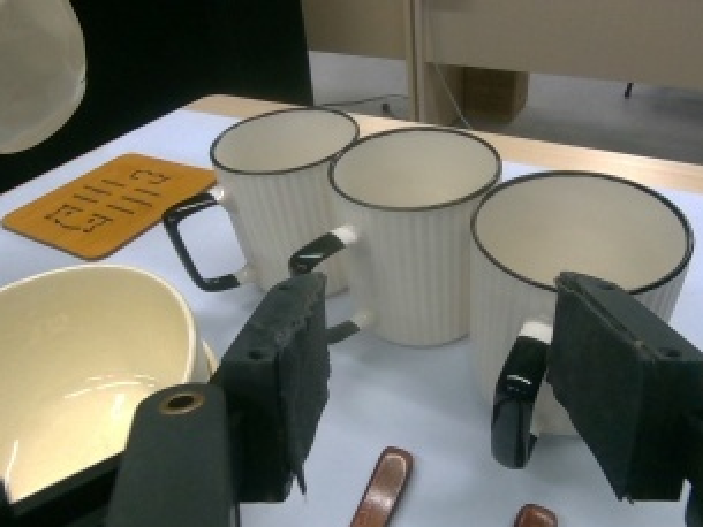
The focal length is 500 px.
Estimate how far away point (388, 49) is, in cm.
181.6
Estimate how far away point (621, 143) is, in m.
1.909
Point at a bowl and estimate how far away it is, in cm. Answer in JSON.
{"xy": [38, 364], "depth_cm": 21.1}
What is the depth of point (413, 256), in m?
0.234
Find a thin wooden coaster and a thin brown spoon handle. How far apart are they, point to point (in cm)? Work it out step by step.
Thin wooden coaster: at (88, 217), depth ≈ 42.3 cm
Thin brown spoon handle: at (395, 466), depth ≈ 22.3 cm
Gap across the image ≈ 29.4 cm
Depth gap = 42.3 - 22.3 = 20.0 cm
Straight-line distance = sqrt(gap across the image^2 + depth gap^2) = sqrt(29.4^2 + 20.0^2) = 35.6 cm
